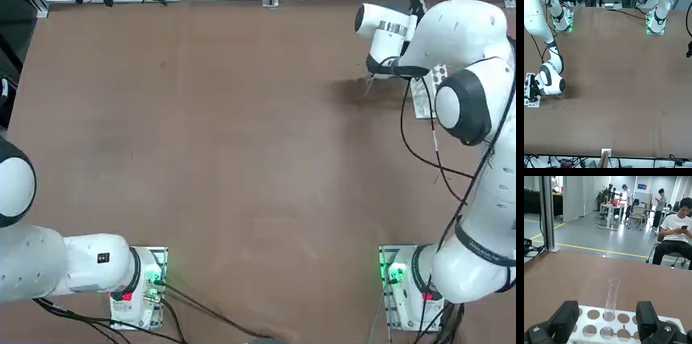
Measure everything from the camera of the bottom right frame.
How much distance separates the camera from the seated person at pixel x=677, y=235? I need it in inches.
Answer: Looks like 76.4 inches.
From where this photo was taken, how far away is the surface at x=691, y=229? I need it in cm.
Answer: It's about 195.0 centimetres away.
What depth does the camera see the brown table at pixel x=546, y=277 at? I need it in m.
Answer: Its depth is about 0.502 metres.
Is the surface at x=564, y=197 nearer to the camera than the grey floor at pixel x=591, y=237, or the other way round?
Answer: The grey floor at pixel x=591, y=237, it seems.
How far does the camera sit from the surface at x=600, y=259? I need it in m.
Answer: Approximately 0.681 metres.
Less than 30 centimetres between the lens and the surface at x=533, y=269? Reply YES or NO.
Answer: NO.
